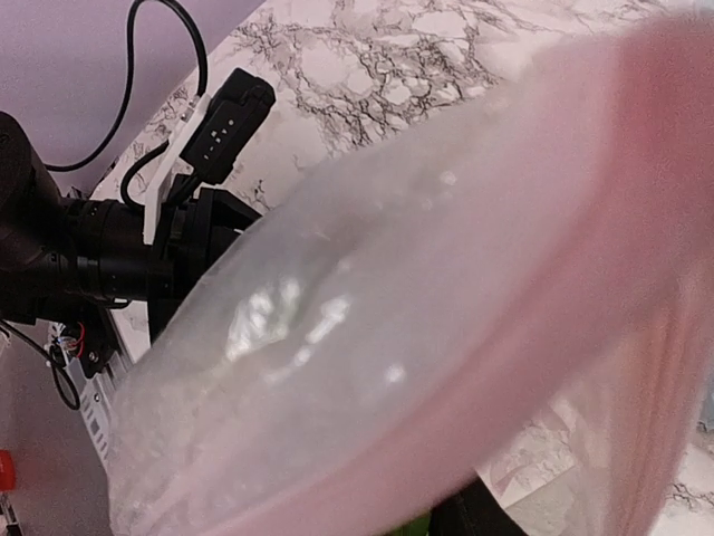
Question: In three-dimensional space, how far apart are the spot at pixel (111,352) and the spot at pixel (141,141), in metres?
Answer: 0.276

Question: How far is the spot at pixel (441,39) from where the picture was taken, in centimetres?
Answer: 31.2

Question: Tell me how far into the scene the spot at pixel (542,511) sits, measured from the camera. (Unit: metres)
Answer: 0.192

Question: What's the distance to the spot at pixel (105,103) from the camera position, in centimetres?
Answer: 44.9

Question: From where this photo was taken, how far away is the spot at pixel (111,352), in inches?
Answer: 14.1

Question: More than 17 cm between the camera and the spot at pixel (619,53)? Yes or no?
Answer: Yes.

